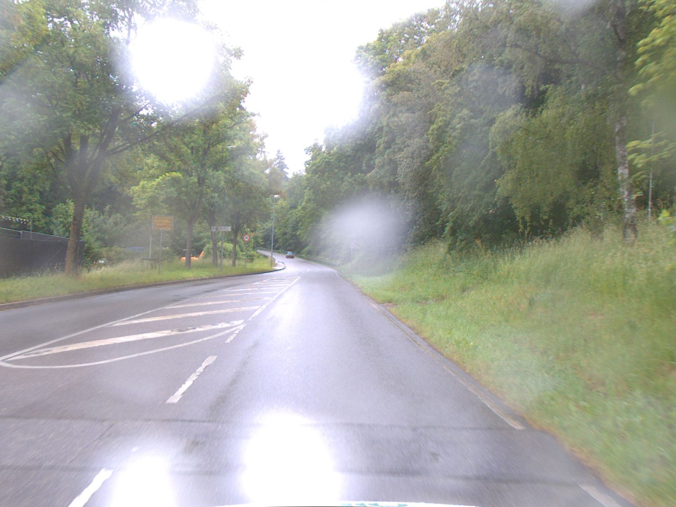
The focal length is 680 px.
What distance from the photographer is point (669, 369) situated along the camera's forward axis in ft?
28.6

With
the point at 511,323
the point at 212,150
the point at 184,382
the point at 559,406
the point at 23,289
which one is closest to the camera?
the point at 559,406

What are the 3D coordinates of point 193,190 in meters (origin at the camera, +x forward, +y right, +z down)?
(43.60, -9.32, -3.84)

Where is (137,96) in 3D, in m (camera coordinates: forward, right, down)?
(21.58, -6.39, -4.76)

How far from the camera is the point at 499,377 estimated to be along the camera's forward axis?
8.57 metres

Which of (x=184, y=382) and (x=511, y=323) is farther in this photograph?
(x=511, y=323)

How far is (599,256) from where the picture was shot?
620 inches

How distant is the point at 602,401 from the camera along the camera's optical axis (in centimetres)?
744

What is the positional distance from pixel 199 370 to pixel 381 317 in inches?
329

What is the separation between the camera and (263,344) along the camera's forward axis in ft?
36.5

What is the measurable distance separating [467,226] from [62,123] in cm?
1512

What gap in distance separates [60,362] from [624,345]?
7.82 metres

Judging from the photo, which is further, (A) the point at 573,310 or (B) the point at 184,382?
(A) the point at 573,310

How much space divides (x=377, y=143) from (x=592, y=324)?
44.2 m

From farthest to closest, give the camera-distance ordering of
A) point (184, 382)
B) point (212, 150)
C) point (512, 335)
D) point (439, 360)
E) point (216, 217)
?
point (216, 217) > point (212, 150) > point (512, 335) > point (439, 360) > point (184, 382)

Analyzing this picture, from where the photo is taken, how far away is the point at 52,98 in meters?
22.9

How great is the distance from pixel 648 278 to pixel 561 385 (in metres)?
4.85

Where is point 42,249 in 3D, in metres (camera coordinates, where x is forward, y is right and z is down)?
(33.33, -14.62, -0.19)

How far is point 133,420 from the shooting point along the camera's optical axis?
19.6 feet

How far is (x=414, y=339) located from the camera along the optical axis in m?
12.3

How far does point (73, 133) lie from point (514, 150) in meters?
15.6

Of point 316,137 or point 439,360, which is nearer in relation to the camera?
point 439,360

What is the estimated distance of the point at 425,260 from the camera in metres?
35.8
